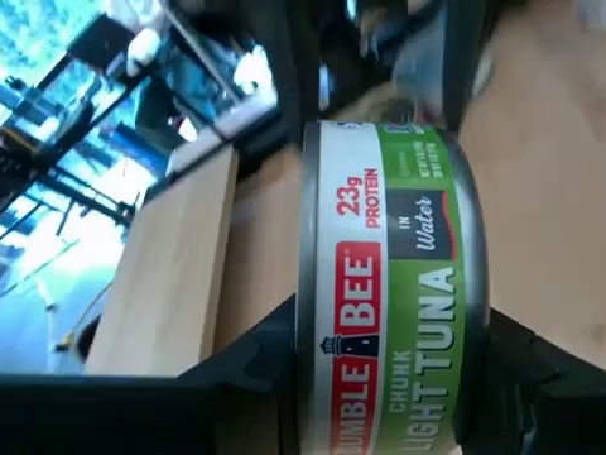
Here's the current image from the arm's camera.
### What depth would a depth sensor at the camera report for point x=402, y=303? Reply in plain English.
0.070 m from the camera.

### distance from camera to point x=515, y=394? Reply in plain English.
Somewhere near 0.062 m.

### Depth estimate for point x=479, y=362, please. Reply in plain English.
Roughly 0.072 m from the viewpoint.

